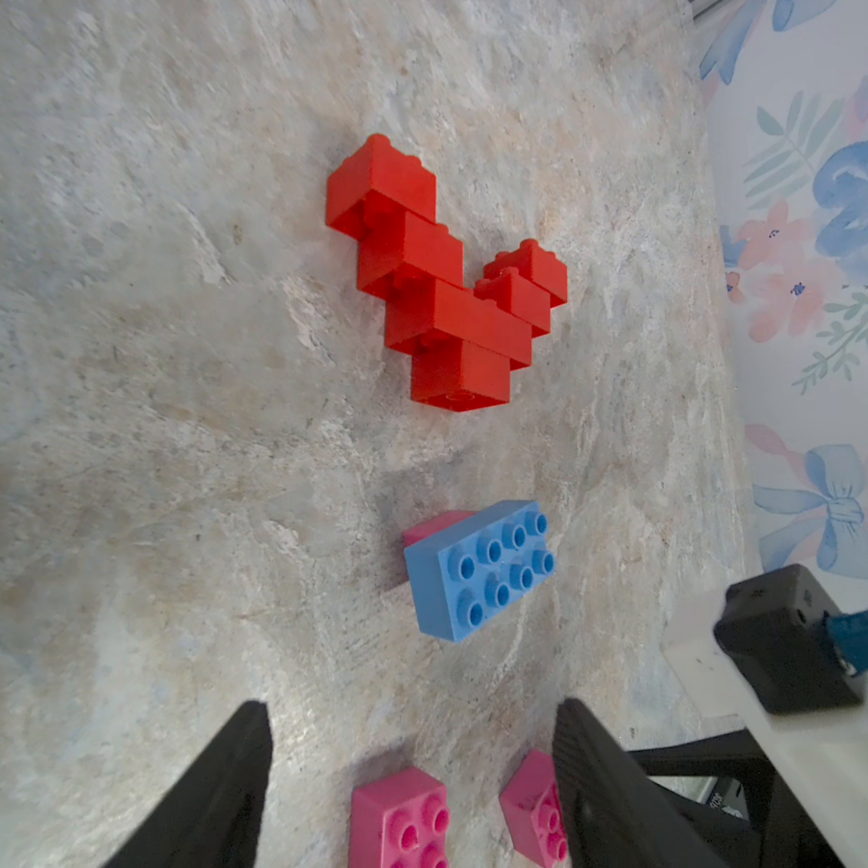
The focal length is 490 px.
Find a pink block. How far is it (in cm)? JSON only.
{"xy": [398, 806], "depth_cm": 17.1}
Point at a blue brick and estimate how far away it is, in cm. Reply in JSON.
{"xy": [470, 568], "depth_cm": 17.3}
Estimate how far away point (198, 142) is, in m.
0.16
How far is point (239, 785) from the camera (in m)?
0.08
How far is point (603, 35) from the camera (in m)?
0.37
